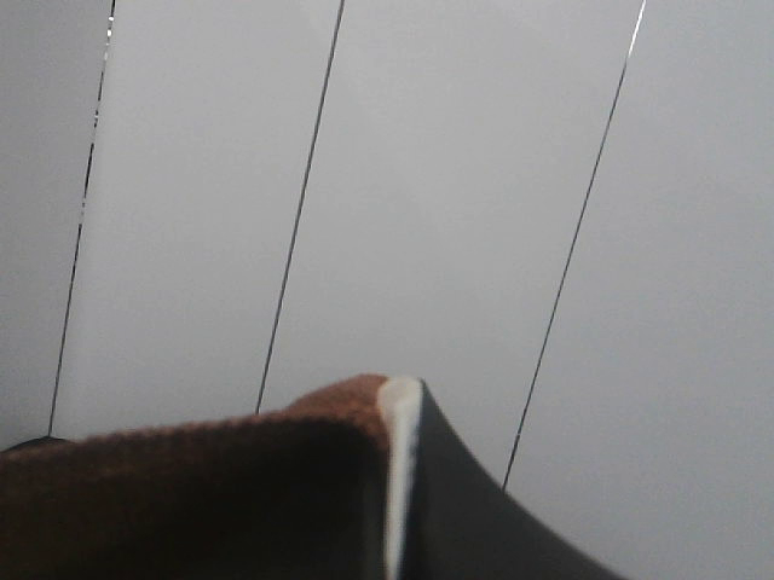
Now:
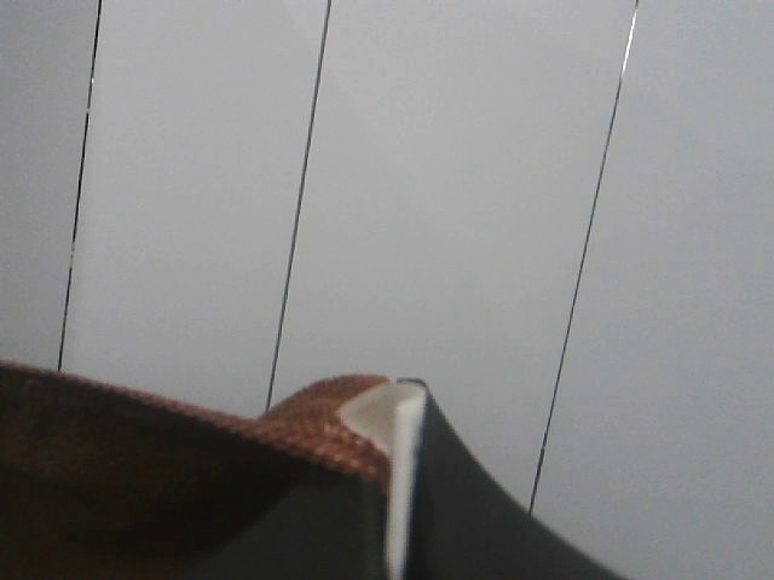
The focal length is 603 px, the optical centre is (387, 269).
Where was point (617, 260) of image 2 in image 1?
[600, 263]
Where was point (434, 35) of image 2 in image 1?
[436, 41]
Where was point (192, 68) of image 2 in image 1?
[202, 63]
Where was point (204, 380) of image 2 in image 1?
[208, 361]
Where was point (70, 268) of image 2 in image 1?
[81, 252]
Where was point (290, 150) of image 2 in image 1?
[295, 147]
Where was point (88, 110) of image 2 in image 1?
[99, 101]
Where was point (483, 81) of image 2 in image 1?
[481, 88]
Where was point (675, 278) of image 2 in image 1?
[653, 282]
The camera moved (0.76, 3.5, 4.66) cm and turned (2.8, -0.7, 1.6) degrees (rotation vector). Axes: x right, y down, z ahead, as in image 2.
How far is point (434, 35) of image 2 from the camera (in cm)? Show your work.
In image 1: (436, 41)
Lens distortion: small
Corrected for the turn = (436, 41) rotated by (-2.8, 0.7, -1.6) degrees = (437, 73)
Parallax in y = 73 − 35 = 38 px
Pixels from centre = 73 − 269 = -196 px
Depth = (focal length × move down − pixels from centre × move ahead) / parallax = (603 × 3.5 − (-196) × 4.66) / 38 = (2110.5 − (-913.36)) / 38 = 3023.86 / 38 = 79.6 cm
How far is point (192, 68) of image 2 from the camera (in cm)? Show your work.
In image 1: (202, 63)
Lens distortion: small
Corrected for the turn = (202, 63) rotated by (-2.8, 0.7, -1.6) degrees = (208, 101)
Parallax in y = 101 − 68 = 33 px
Pixels from centre = 101 − 269 = -168 px
Depth = (focal length × move down − pixels from centre × move ahead) / parallax = (603 × 3.5 − (-168) × 4.66) / 33 = (2110.5 − (-782.88)) / 33 = 2893.38 / 33 = 87.7 cm
